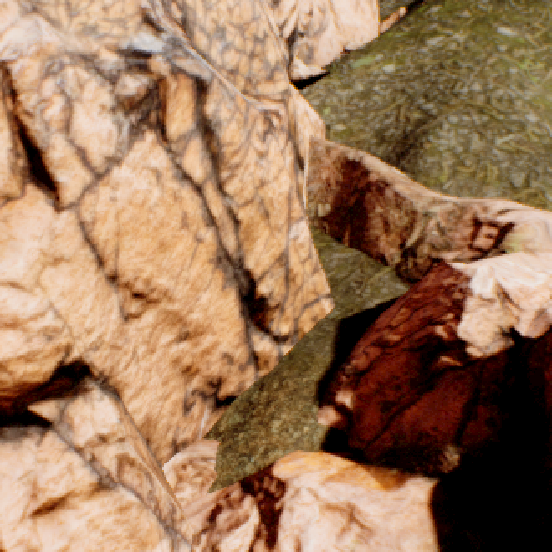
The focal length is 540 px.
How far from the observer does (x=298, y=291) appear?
2071cm

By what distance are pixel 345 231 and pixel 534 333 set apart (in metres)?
10.8

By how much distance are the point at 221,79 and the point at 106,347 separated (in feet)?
26.6

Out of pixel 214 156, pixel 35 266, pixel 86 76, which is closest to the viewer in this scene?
pixel 35 266

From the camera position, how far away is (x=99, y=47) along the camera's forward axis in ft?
43.6

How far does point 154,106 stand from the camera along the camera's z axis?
1363 centimetres

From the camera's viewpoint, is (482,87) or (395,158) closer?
(395,158)

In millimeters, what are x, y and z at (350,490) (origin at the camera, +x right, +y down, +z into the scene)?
(1998, 6021, 14918)

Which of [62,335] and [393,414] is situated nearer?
[62,335]

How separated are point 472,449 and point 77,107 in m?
13.3

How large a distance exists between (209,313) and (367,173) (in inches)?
518

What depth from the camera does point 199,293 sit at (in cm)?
1612

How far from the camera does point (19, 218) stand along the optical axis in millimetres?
11391

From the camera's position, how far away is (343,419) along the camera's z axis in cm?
1798

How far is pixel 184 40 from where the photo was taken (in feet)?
49.2

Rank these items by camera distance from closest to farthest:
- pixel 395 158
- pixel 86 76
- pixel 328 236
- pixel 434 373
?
pixel 86 76 → pixel 434 373 → pixel 328 236 → pixel 395 158

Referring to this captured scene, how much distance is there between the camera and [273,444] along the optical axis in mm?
17513

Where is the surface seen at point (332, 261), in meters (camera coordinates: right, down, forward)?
(2.37, -0.55, 25.27)

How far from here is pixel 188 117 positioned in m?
14.5

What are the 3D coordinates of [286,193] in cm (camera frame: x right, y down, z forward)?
(24, -279, 1913)

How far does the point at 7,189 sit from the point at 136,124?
11.9ft

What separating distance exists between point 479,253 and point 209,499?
1383 cm

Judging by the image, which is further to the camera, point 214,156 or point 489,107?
point 489,107
